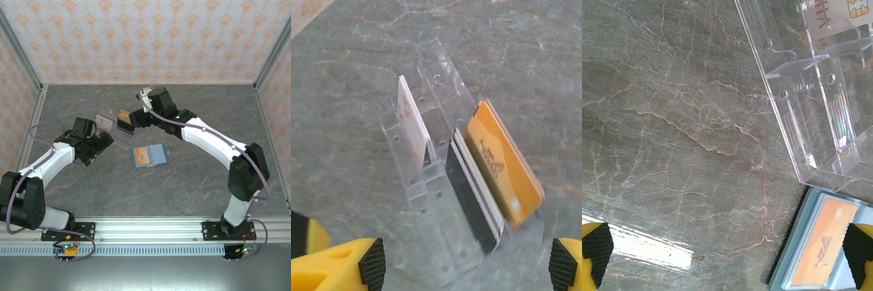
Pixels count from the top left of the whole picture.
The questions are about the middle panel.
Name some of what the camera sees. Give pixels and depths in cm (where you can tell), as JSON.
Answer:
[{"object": "orange card", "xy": [506, 159], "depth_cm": 20.9}, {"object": "clear tray", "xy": [436, 225]}, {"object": "white card", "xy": [412, 120], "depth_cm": 30.3}]

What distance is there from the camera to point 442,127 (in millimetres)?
364

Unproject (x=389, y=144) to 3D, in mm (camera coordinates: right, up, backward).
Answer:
(-56, 2, -375)

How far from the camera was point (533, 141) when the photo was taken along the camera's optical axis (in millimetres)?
325

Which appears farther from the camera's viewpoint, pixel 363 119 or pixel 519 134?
pixel 363 119

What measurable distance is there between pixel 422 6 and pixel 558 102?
27.1 centimetres

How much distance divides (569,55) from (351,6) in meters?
0.37

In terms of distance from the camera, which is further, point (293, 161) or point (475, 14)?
point (475, 14)

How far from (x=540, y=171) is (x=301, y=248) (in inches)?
8.80

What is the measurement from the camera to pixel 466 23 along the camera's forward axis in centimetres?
43.3

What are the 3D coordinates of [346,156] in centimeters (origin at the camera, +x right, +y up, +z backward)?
(-10.9, -1.4, -38.4)

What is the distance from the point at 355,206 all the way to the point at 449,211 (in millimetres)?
109

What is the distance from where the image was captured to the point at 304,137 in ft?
1.37

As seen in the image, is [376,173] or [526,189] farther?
[376,173]

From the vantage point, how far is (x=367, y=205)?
1.136 feet

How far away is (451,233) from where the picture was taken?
1.005 ft

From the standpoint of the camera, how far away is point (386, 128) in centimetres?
38.6

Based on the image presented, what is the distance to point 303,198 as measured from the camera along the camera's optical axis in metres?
0.37
